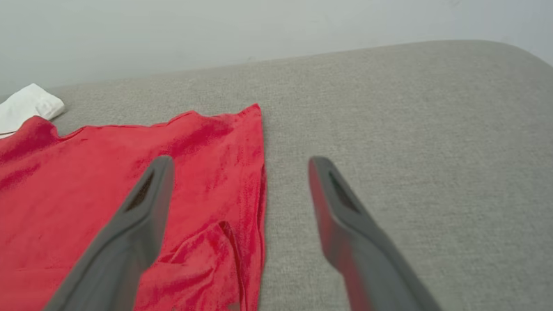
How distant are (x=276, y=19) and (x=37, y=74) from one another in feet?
1.609

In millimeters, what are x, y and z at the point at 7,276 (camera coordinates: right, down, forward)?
(-187, 85, 214)

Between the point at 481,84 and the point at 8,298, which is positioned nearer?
the point at 8,298

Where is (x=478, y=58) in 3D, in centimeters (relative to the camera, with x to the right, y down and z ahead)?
(22.6, -11.0, 40.0)

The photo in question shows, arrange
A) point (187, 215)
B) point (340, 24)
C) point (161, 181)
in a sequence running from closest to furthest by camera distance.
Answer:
point (161, 181)
point (187, 215)
point (340, 24)

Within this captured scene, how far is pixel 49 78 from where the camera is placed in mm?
634

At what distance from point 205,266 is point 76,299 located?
160mm

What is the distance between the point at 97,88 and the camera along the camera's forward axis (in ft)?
1.427

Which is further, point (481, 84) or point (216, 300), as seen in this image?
point (481, 84)

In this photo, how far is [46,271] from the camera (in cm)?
21.4

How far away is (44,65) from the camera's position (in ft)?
2.021

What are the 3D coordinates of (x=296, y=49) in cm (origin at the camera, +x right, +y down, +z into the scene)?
(3.5, -19.8, 62.8)

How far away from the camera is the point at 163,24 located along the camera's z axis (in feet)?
1.909

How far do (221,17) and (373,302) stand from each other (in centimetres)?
59.3

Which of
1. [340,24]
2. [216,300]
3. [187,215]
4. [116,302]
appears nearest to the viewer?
[116,302]

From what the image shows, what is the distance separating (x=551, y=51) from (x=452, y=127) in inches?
20.84

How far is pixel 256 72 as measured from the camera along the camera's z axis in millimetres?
419

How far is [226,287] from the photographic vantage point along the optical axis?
0.653 ft

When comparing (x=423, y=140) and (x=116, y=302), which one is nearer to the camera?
(x=116, y=302)

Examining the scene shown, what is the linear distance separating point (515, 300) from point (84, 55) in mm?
702

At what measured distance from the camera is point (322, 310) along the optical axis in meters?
0.198

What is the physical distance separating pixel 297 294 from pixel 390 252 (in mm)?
145

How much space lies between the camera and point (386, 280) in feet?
0.223
